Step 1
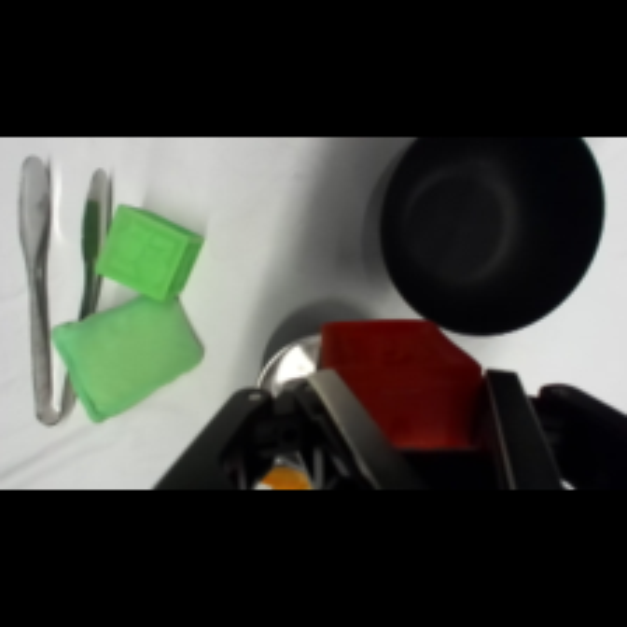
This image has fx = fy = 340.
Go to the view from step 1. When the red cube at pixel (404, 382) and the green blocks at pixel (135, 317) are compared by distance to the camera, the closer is the red cube.
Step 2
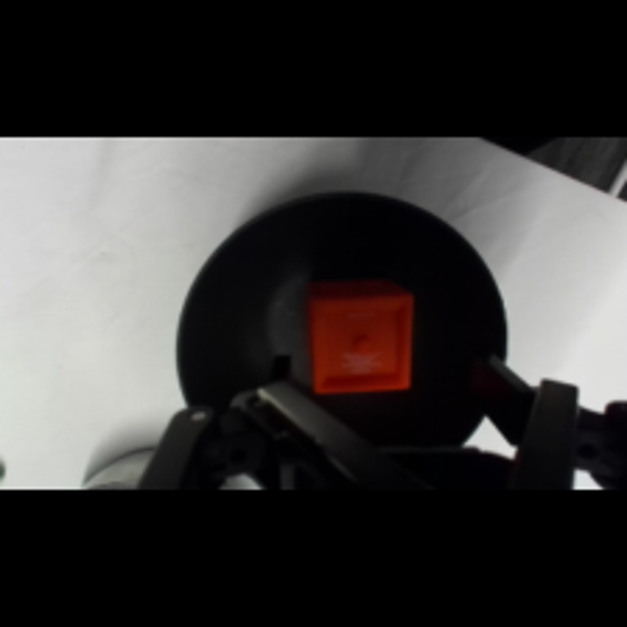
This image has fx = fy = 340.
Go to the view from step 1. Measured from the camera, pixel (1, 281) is thirty centimetres away.
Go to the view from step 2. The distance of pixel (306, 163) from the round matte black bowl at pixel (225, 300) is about ten centimetres.
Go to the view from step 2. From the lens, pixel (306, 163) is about twenty-one centimetres away.
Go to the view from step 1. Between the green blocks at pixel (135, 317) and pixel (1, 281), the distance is thirteen centimetres.
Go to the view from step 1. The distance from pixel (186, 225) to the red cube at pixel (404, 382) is twenty-six centimetres.
